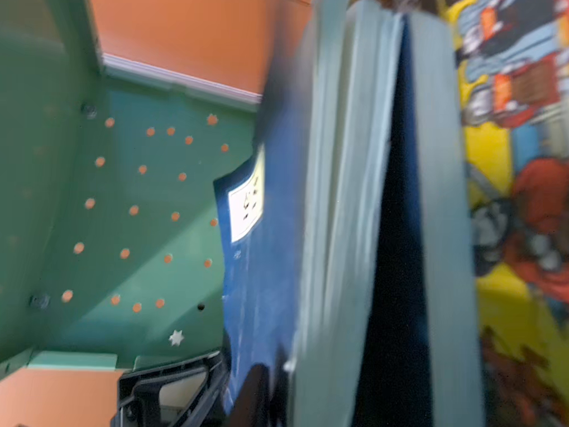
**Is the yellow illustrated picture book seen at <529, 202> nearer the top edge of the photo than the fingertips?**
Yes.

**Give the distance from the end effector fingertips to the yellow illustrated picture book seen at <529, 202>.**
2.6 in.

